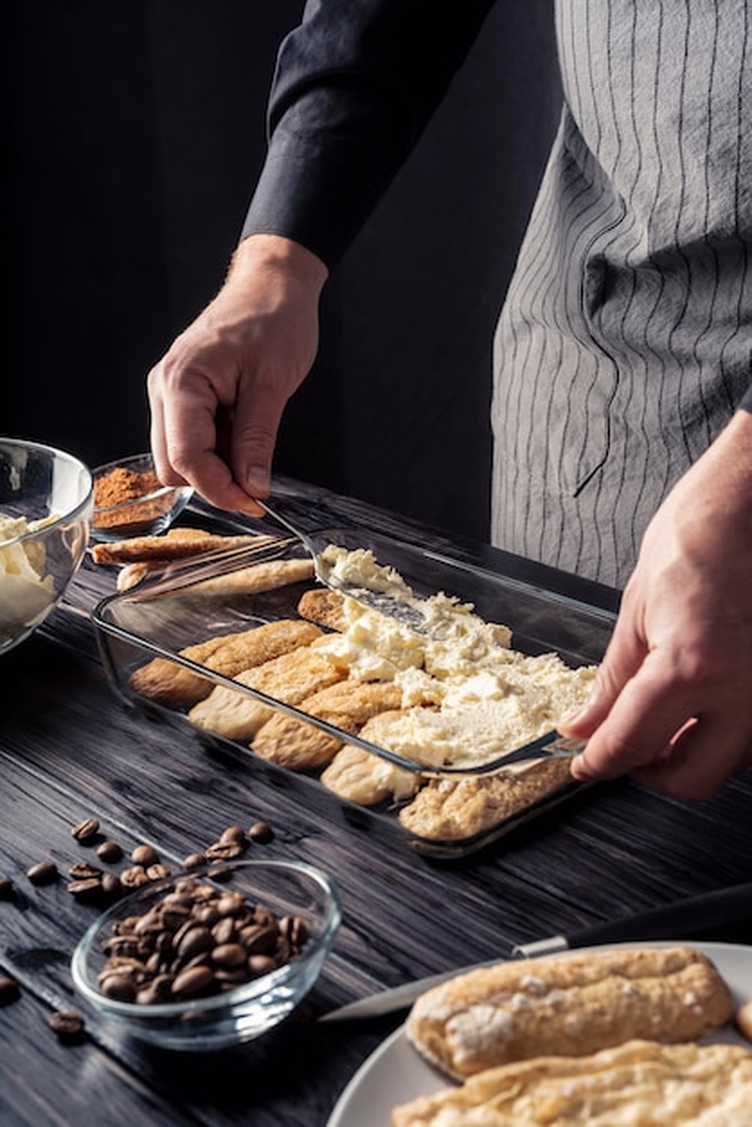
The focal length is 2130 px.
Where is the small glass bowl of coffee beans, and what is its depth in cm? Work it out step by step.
Pixel: (209, 951)
Edge pixels: (83, 994), (339, 908)
Apparent span = sqrt((339 - 83)^2 + (994 - 908)^2) = 270 px
True span ≈ 11.1 cm
Distance from the camera = focal length * true span / apparent span = 2130 * 11.1 / 270 = 87.6 cm
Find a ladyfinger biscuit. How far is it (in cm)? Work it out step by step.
Pixel: (569, 1005)
Edge pixels: (407, 1030), (724, 983)
Apparent span = sqrt((724 - 407)^2 + (1030 - 983)^2) = 320 px
True span ≈ 12.5 cm
Distance from the camera = focal length * true span / apparent span = 2130 * 12.5 / 320 = 83.2 cm
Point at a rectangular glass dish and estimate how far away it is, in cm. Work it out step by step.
Pixel: (427, 571)
Edge pixels: (92, 614), (567, 766)
Apparent span = sqrt((567 - 92)^2 + (766 - 614)^2) = 499 px
True span ≈ 26.7 cm
Distance from the camera = focal length * true span / apparent span = 2130 * 26.7 / 499 = 114.0 cm
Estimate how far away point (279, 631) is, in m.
1.16
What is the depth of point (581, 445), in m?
1.43
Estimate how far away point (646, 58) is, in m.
1.26
